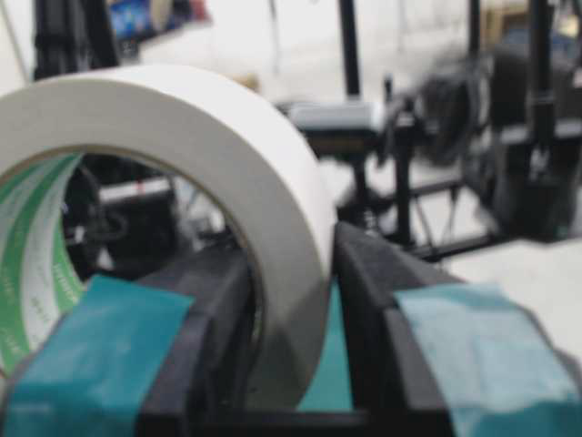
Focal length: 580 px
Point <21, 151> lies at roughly 0.122m from the camera.
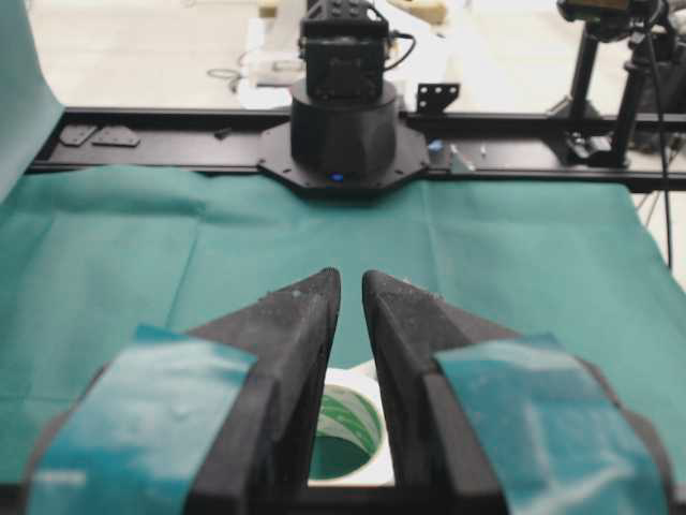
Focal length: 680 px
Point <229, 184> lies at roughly 0.772m from the camera.
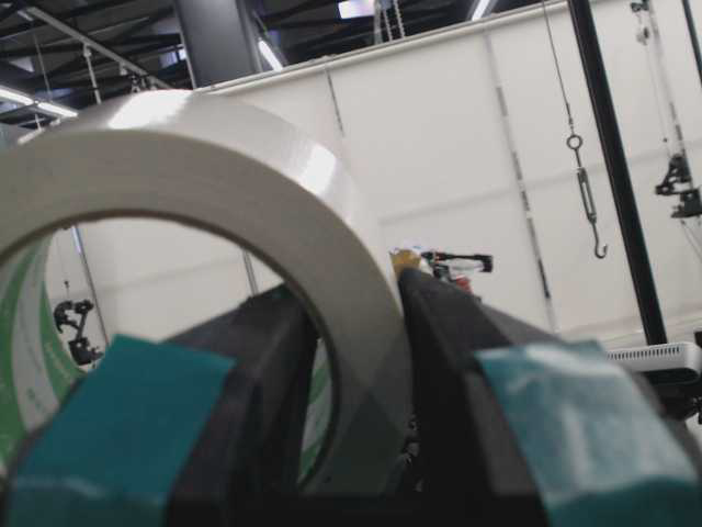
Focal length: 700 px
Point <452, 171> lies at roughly 0.988m from the camera.
